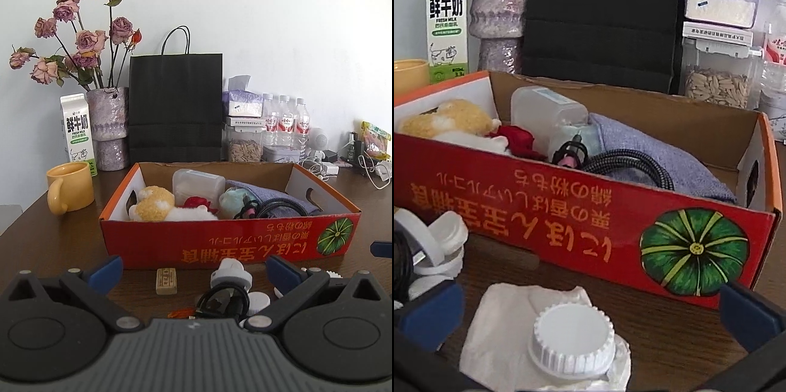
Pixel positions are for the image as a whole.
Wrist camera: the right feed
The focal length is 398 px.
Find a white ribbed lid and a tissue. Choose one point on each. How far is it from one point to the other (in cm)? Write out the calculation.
White ribbed lid: at (572, 344), depth ≈ 16.1 cm
Tissue: at (507, 317), depth ≈ 19.4 cm
Difference across the image ≈ 3.5 cm
Depth difference = 19.4 - 16.1 = 3.3 cm
Total distance = √(difference across the image² + depth difference²) = √(3.5² + 3.3²) = 4.8 cm
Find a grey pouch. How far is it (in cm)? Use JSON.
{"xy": [675, 156], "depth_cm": 31.6}
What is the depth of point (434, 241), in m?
0.208
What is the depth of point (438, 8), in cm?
59.0
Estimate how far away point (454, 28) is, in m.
0.614
